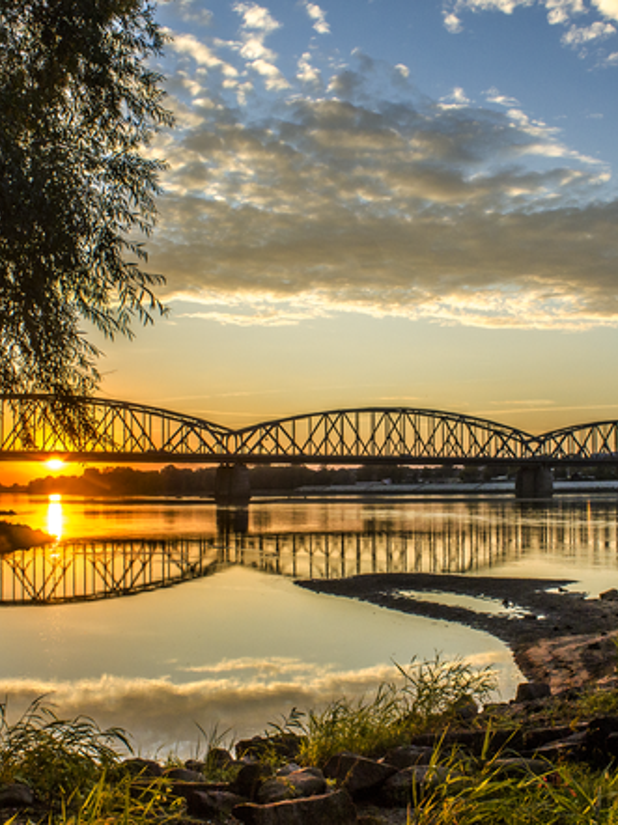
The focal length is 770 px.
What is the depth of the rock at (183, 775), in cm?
660.7
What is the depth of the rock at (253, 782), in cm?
574.6
